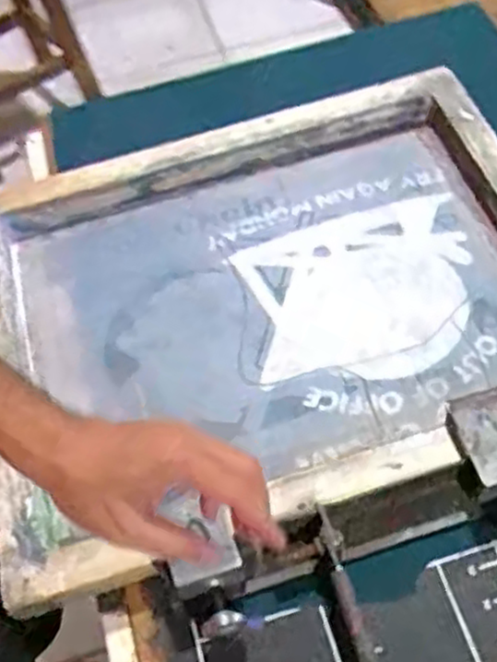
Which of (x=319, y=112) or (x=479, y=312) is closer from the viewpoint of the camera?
(x=479, y=312)

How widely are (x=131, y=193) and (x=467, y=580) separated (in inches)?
21.91

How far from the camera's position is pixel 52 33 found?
2096mm

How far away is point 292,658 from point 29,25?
197.0 centimetres

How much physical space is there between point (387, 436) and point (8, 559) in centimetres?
33.6

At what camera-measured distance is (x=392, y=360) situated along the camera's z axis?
697mm

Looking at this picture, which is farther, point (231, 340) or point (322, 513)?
point (231, 340)

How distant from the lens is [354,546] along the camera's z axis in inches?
23.19

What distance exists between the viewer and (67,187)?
869 mm

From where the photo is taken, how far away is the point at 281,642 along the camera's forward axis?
0.56 meters

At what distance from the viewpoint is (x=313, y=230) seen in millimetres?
807

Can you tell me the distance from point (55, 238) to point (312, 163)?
0.30 metres

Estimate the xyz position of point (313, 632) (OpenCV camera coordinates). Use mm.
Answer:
(50, 236, 556)

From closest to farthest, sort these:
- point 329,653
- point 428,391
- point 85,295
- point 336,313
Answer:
point 329,653, point 428,391, point 336,313, point 85,295

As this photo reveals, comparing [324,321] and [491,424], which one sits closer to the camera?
[491,424]

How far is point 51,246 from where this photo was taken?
2.776 feet

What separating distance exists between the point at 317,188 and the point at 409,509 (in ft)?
1.31

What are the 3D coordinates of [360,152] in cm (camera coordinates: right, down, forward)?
(13.2, -20.5, 87.2)

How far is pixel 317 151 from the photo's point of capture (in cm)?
88.2

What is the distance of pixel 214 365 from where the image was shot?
2.387 feet

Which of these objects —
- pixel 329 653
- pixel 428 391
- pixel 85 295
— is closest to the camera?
pixel 329 653

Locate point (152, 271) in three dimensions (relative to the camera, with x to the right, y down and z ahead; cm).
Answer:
(-10.0, -6.1, 79.7)

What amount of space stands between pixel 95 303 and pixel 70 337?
4.5 centimetres
